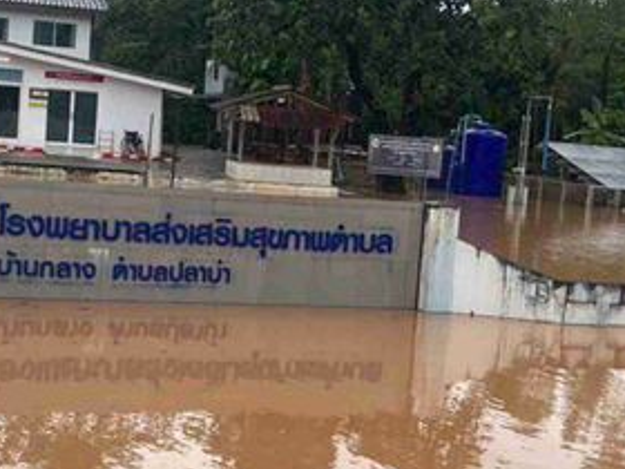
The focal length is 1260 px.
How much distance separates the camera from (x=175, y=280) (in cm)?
1451

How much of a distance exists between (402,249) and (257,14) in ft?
63.6

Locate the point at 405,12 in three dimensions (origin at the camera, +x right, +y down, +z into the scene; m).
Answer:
(2.42, -5.80, 32.89)

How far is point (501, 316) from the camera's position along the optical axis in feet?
50.6

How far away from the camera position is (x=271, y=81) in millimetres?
38757

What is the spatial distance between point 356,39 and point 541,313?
19.2 meters

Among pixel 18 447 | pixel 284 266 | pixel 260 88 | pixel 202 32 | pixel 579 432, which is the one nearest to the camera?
pixel 18 447

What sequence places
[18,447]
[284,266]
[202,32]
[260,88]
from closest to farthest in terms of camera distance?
1. [18,447]
2. [284,266]
3. [260,88]
4. [202,32]

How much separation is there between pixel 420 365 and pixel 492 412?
6.21 ft

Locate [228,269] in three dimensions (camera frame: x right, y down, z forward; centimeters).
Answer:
(-99, 41, 1478)

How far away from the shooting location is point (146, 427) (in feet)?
30.7

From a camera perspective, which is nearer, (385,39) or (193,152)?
(385,39)

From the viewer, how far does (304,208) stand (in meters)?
15.1

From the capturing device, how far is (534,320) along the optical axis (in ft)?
50.8

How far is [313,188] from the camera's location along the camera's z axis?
3200 centimetres

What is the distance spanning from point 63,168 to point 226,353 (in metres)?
17.6

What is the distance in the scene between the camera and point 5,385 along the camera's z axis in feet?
33.8

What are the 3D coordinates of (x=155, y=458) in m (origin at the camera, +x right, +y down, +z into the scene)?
(-1.07, 1.52, 8.54)

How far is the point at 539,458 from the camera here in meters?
9.42

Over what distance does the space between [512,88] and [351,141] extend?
232 inches

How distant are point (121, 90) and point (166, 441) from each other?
1133 inches

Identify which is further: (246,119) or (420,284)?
(246,119)

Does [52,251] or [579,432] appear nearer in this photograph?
[579,432]
